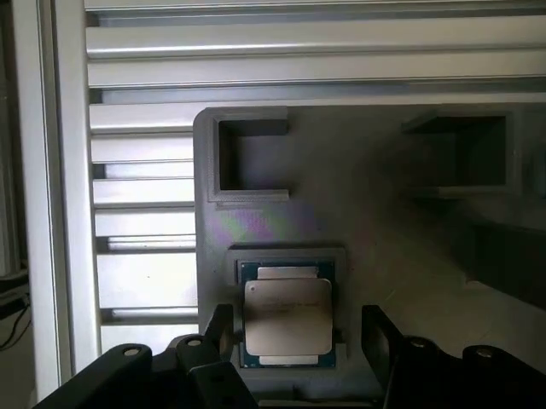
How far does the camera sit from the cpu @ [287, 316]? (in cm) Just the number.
15.7
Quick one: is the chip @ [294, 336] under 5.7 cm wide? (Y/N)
Y.
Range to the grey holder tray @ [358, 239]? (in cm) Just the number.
17.1
